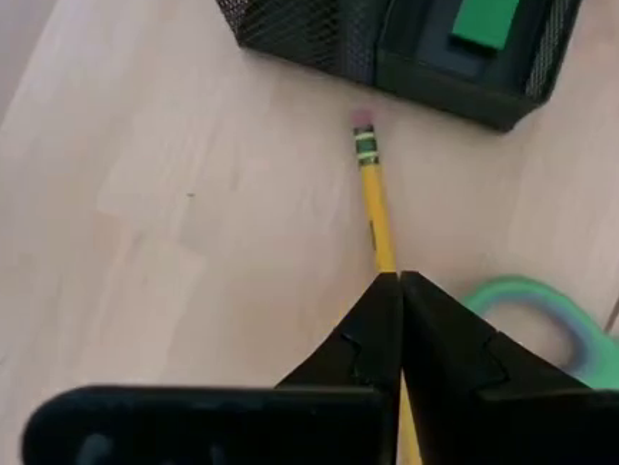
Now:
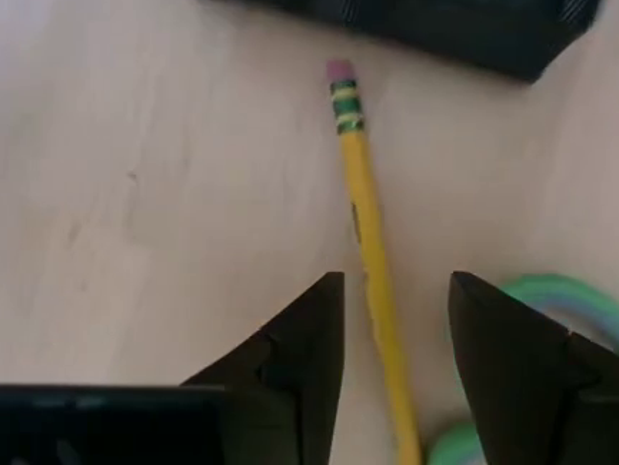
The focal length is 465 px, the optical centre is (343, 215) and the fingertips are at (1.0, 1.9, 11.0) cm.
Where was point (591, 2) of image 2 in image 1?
[547, 82]
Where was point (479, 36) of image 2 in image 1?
[467, 98]
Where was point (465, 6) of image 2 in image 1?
[458, 79]
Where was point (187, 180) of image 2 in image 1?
[236, 199]
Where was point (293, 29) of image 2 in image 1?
[323, 84]
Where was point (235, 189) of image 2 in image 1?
[274, 206]
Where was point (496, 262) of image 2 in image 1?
[477, 264]
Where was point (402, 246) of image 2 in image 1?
[405, 252]
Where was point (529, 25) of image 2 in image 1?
[504, 94]
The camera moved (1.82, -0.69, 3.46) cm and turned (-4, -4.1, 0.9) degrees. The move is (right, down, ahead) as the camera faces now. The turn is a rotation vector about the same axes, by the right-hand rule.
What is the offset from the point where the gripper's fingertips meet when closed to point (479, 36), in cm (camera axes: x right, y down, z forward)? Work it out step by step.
Match in image 1: (467, 98)
Lens distortion: small
Without the rotation = (467, 98) rotated by (4, 4.1, -0.9) degrees = (504, 57)
Parallax in x = 504 - 479 = 25 px
Pixels from centre = 504 - 343 = 161 px
Depth = (focal length * move right - pixels from centre * move ahead) / parallax = (465 * 1.82 - 161 * 3.46) / 25 = (846.3 - 557.06) / 25 = 289.24 / 25 = 11.6 cm
Right of the camera = (x - centre x) * depth / focal length = (479 - 343) * 11.6 / 465 = 3.4 cm
Down from the camera = (y - centre y) * depth / focal length = (36 - 215) * 11.6 / 465 = -4.5 cm
From the fingertips = (right, down, depth) - fingertips = (3.4, -4.5, 11.6) - (1.0, 1.9, 11.0) = (2.4, -6.4, 0.6) cm
Between the fingers? no
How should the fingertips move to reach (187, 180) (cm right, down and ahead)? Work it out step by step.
Match in image 1: (236, 199)
Lens distortion: small
Without the rotation = (236, 199) rotated by (4, 4.1, -0.9) degrees = (270, 168)
Parallax in x = 270 - 187 = 83 px
Pixels from centre = 270 - 343 = -73 px
Depth = (focal length * move right - pixels from centre * move ahead) / parallax = (465 * 1.82 - (-73) * 3.46) / 83 = (846.3 - (-252.58)) / 83 = 1098.88 / 83 = 13.2 cm
Right of the camera = (x - centre x) * depth / focal length = (187 - 343) * 13.2 / 465 = -4.4 cm
Down from the camera = (y - centre y) * depth / focal length = (180 - 215) * 13.2 / 465 = -1.0 cm
From the fingertips = (right, down, depth) - fingertips = (-4.4, -1.0, 13.2) - (1.0, 1.9, 11.0) = (-5.4, -2.9, 2.2) cm
Between the fingers? no
